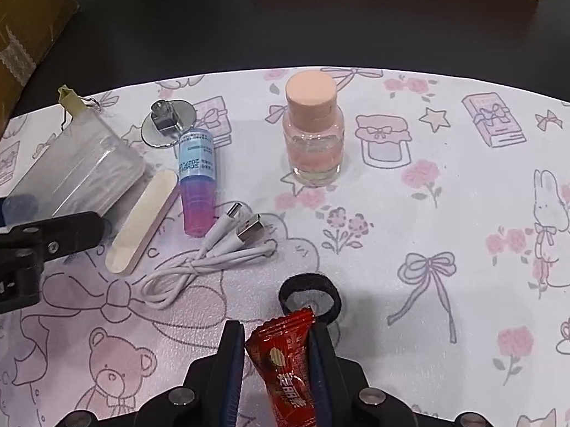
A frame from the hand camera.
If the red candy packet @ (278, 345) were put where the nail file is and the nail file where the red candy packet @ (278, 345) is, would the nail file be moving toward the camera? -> yes
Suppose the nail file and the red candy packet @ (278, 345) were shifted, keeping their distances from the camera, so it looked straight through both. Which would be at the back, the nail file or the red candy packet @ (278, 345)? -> the nail file
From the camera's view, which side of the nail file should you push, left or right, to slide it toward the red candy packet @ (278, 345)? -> left
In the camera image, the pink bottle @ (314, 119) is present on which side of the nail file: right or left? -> right
